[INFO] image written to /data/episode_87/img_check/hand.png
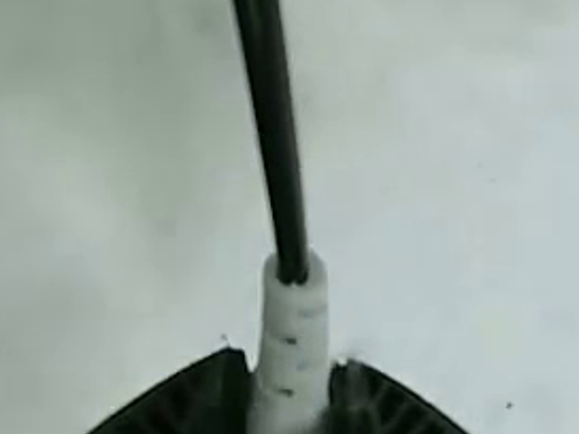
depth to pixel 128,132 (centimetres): 17.0
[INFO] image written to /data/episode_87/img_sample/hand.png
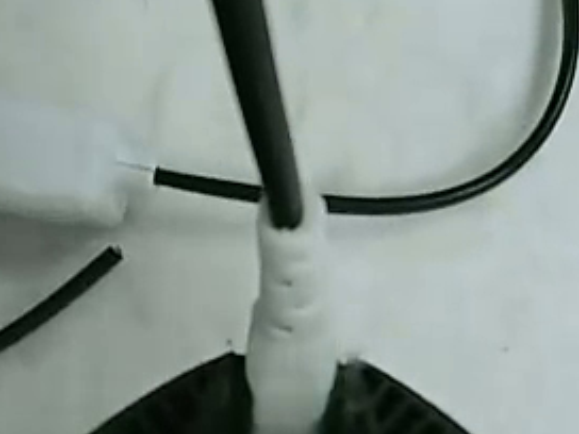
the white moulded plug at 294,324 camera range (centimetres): 12.0
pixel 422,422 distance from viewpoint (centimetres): 11.8
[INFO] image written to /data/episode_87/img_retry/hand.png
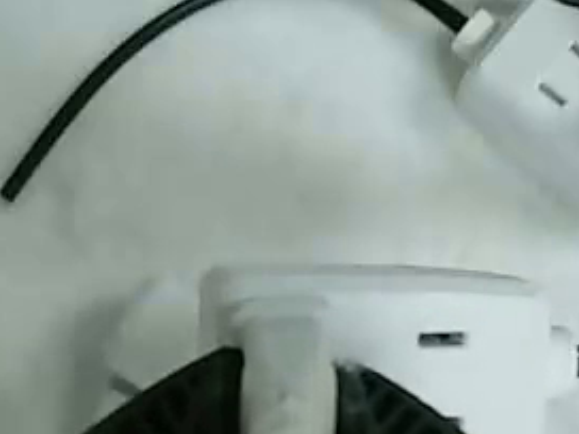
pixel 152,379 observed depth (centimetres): 20.7
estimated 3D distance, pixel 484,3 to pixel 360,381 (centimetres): 13.1
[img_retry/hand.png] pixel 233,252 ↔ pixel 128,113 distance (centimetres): 4.1
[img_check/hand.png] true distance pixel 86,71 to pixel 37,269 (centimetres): 3.6
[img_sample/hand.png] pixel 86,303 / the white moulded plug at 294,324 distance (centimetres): 8.9
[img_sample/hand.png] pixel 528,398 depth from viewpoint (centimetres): 18.4
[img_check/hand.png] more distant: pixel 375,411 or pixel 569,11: pixel 569,11
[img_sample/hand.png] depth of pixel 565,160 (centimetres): 19.6
